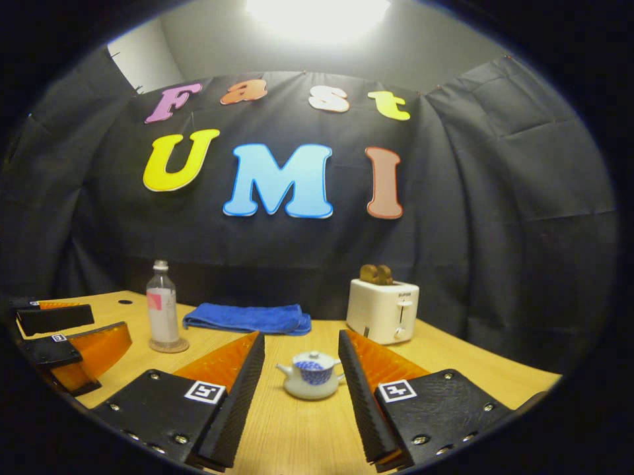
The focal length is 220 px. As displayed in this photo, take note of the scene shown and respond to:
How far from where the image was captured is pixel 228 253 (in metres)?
0.630

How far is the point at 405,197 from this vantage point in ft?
2.458

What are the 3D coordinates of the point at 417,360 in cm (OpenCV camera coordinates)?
(21.9, 29.1, 33.9)

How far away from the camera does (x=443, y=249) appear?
2.265ft

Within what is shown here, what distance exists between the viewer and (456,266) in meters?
0.647

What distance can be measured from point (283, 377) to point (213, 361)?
278 mm

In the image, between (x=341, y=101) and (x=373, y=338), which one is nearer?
(x=373, y=338)

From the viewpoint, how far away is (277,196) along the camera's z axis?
667 mm

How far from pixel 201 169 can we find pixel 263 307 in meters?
0.591

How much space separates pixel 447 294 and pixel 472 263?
0.520 feet

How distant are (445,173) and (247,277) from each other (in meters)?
0.890

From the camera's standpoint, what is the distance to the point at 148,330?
0.346 metres

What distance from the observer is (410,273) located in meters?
0.716

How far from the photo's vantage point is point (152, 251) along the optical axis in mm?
578

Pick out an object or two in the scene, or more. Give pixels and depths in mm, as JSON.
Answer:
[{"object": "folded blue towel", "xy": [248, 318], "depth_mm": 530}, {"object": "coaster", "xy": [170, 346], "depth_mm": 296}, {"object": "white toaster", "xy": [382, 310], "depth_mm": 441}, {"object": "small white ceramic teapot", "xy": [311, 375], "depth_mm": 218}]

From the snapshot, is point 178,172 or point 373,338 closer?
point 373,338

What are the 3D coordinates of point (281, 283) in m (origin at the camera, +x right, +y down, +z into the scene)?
(-0.111, 0.166, 0.650)

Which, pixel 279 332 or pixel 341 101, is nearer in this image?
pixel 279 332
